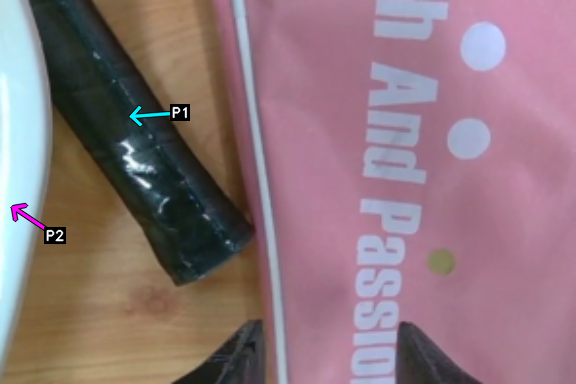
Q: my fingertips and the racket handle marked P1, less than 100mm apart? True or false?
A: True.
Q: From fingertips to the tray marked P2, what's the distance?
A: Roughly 79mm.
